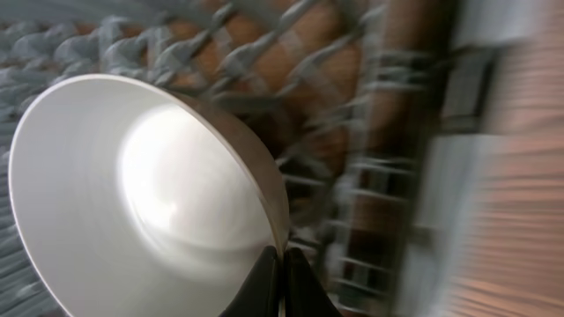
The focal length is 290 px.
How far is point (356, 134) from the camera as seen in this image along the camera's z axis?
201 mm

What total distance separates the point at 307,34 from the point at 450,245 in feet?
0.586

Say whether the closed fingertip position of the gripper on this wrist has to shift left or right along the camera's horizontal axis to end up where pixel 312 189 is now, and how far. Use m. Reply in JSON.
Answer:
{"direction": "right", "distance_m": 0.023}

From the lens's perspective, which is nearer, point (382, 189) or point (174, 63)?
point (382, 189)

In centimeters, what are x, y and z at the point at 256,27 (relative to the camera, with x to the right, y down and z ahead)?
(-2.0, -9.7, 21.0)

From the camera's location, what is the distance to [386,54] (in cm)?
18.4

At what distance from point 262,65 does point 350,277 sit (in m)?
0.177

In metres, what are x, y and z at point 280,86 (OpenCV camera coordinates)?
(-0.002, -0.054, 0.212)

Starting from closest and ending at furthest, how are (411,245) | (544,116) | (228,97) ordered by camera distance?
(544,116) < (411,245) < (228,97)

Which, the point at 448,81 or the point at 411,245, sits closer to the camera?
the point at 448,81

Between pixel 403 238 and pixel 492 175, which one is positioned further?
pixel 403 238

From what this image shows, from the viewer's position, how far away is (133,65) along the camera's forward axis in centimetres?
24.9

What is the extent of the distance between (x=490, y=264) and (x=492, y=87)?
0.388 feet

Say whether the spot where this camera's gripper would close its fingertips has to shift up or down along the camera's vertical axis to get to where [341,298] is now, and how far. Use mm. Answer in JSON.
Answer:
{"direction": "down", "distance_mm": 78}

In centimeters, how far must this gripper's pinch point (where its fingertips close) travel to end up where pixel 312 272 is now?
2.3

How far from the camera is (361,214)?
21.0 cm

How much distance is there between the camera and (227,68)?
0.730 feet

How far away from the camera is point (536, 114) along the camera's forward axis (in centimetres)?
17.0

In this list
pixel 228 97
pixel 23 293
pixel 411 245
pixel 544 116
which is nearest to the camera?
pixel 544 116

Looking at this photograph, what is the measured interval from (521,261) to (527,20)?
0.150m

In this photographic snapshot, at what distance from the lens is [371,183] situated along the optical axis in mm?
204

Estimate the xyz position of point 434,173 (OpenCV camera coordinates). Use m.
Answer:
(0.103, 0.009, 0.194)

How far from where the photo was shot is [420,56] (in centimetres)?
18.0

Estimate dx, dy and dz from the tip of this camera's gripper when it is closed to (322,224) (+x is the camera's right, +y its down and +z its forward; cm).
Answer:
(3.2, 1.6, 12.6)

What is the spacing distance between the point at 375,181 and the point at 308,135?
0.191ft

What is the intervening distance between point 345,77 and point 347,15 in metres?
0.040

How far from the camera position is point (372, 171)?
0.202 meters
